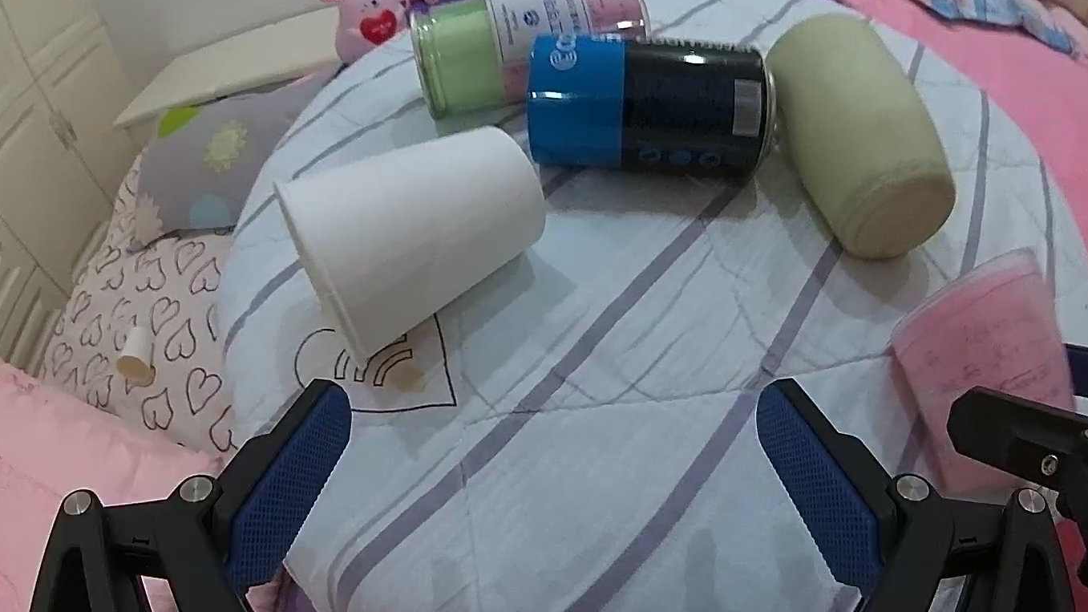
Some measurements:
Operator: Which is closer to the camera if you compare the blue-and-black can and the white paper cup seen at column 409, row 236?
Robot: the white paper cup
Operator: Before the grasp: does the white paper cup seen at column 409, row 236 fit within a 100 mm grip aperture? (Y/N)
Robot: Y
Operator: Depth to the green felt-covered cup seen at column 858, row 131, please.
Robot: 167 mm
